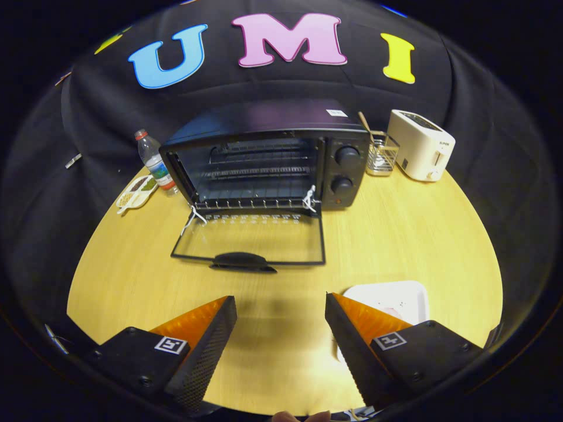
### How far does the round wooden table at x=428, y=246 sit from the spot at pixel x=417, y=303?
Roughly 13.8 cm

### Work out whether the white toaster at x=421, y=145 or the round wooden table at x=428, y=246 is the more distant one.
The white toaster

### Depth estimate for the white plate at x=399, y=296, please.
Roughly 24.0 cm

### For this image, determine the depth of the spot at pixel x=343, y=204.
Roughly 36.1 cm

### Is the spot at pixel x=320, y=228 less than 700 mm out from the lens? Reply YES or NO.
YES

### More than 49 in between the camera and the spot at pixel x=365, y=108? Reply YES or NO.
NO

